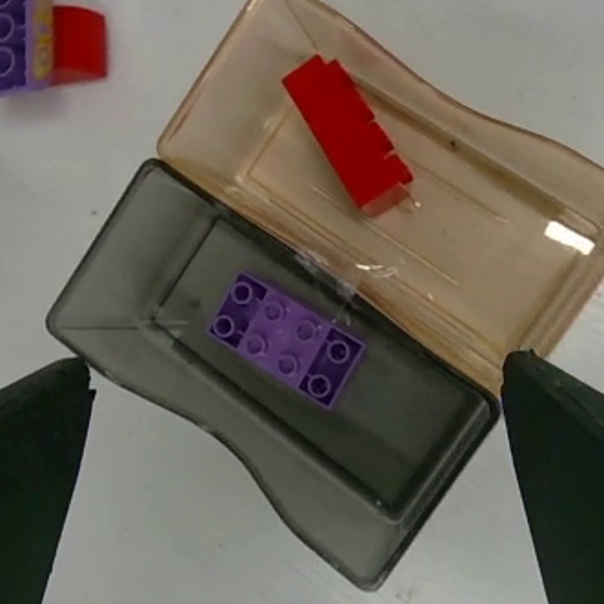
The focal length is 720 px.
Ignoring left-right and up-down, how far ahead of the fingers along the approach axis is the red lego at (375, 177)?
Answer: approximately 5.1 inches
How far must you still advance to be level with the purple brick at (270, 328)?
Answer: approximately 3.7 inches
Is the red lego at (375, 177) right of the gripper or left of it?
Answer: right
Tell me whether the purple brick at (270, 328) is left or right of the end effector.
Answer: left
